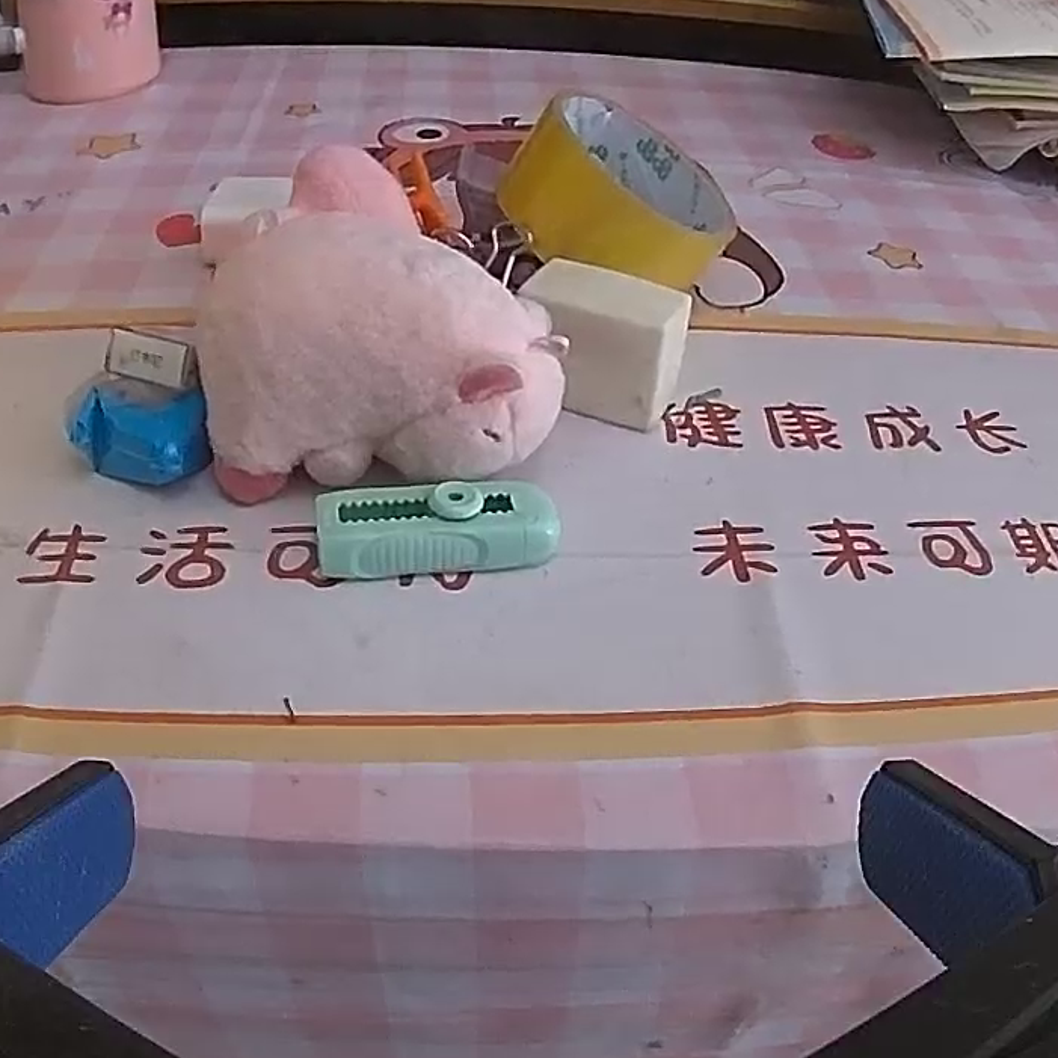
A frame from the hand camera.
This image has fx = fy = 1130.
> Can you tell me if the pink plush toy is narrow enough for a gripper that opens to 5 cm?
no
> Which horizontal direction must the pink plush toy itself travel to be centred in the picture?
right
